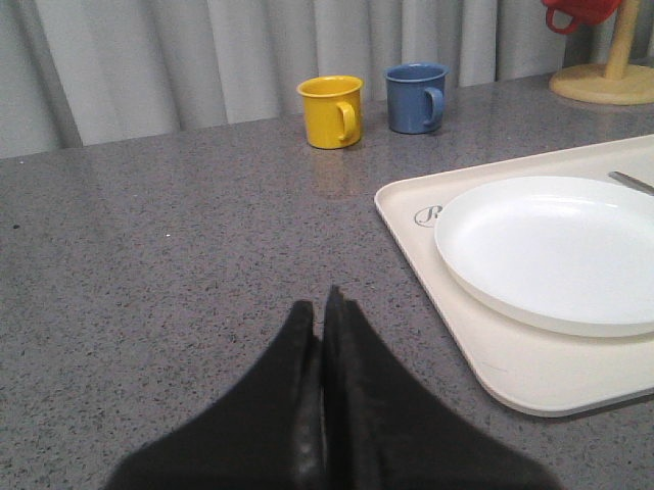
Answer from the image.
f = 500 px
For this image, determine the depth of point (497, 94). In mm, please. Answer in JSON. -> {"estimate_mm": 715}
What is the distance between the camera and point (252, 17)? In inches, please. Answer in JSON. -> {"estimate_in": 25.6}
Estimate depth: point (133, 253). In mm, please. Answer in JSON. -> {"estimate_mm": 440}
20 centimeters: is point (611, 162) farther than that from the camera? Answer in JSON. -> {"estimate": true}
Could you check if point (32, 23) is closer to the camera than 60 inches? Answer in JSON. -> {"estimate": true}
